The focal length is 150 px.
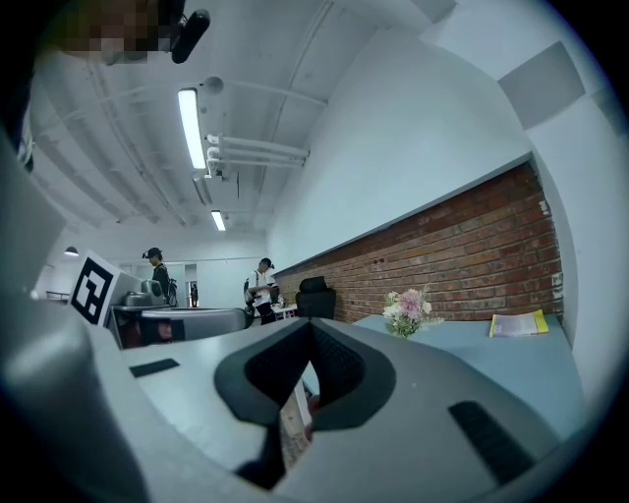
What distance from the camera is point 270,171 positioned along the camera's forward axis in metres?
2.573

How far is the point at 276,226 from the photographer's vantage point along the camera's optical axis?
3.724 metres

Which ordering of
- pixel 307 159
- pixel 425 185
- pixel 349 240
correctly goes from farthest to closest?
pixel 307 159 > pixel 349 240 > pixel 425 185

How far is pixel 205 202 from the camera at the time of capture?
2465 mm

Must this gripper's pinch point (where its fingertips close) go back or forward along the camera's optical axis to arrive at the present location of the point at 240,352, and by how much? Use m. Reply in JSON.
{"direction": "back", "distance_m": 0.055}

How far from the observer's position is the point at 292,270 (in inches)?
122.02

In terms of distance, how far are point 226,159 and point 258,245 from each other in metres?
3.491

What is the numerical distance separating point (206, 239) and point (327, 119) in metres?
4.799

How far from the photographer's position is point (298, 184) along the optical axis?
2.294m

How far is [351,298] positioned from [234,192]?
99.22 inches

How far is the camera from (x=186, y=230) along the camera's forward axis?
402.9 cm

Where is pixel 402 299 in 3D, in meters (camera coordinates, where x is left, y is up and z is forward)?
(-0.282, -0.166, 0.416)

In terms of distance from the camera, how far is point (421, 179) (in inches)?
26.06

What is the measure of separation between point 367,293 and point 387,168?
1.014 meters

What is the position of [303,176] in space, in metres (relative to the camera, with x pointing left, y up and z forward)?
(0.155, 1.065, 2.104)

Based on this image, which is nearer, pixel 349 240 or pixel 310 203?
pixel 349 240

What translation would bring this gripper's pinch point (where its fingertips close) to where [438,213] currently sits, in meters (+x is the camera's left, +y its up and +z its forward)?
(-0.733, 0.247, 0.593)

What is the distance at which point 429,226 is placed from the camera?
75.4cm

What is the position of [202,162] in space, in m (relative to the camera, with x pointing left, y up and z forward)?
(1.541, 1.179, 1.620)

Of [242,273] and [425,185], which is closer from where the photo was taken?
[425,185]

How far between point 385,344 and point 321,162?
185.0 cm

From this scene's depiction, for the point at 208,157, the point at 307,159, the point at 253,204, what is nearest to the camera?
the point at 208,157

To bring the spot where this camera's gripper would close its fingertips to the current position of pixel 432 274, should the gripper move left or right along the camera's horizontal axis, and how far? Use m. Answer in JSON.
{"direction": "right", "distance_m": 0.725}

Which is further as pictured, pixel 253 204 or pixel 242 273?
pixel 242 273

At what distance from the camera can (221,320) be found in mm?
120

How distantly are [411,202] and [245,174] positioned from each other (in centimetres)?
282.6

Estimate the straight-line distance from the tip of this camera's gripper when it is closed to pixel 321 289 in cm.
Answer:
159.6
